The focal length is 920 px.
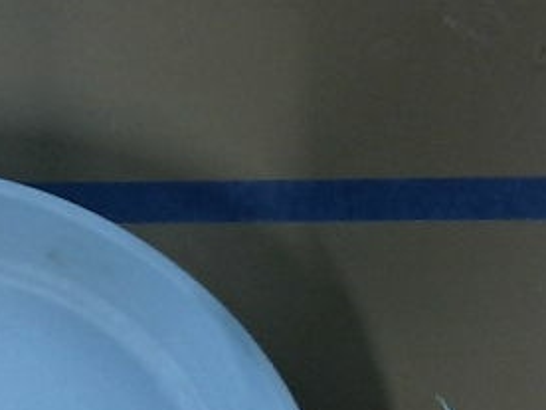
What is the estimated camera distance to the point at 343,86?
212 millimetres

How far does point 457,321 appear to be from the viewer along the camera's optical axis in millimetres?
223

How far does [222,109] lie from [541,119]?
72 millimetres

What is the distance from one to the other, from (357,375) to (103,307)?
6.4cm

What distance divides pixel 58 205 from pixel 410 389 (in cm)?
9.6

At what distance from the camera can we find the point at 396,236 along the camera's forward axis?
219 mm

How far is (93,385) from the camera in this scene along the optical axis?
21.7 cm

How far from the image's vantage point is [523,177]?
0.218 m

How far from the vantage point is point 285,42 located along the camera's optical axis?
210 mm

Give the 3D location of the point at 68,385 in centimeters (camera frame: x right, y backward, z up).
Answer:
(-4.9, -21.7, -4.3)

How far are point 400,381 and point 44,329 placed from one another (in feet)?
0.284

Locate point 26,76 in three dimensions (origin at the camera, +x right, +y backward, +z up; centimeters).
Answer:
(-5.7, -20.9, 3.0)

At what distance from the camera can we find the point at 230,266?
21.9cm

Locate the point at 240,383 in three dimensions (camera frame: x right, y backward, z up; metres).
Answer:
(-0.007, -0.208, -0.040)

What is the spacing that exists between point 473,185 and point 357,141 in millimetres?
29

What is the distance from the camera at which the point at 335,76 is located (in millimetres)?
212

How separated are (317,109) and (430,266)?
0.149ft

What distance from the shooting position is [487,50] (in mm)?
212
